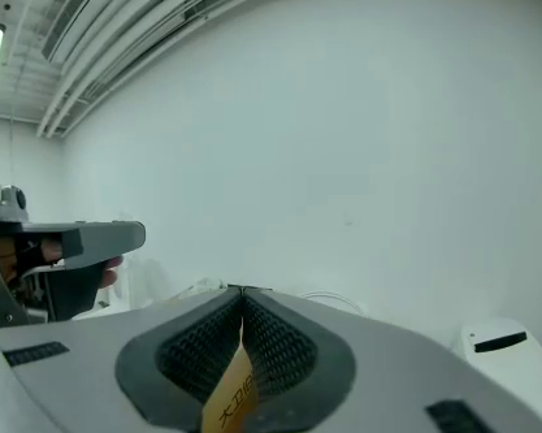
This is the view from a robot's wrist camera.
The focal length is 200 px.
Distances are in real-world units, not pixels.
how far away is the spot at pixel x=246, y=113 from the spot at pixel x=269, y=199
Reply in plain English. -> The distance is about 52.3 cm.
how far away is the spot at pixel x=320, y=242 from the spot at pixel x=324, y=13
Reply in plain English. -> The distance is about 133.9 cm.
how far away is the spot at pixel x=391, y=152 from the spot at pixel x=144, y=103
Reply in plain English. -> The distance is about 188.5 cm.
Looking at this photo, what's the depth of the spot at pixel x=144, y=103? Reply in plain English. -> Roughly 132.8 cm from the viewpoint.
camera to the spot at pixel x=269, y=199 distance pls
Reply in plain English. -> I'd estimate 102.7 cm.
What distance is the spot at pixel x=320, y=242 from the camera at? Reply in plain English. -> The camera is 95.8 cm from the spot at pixel x=320, y=242.
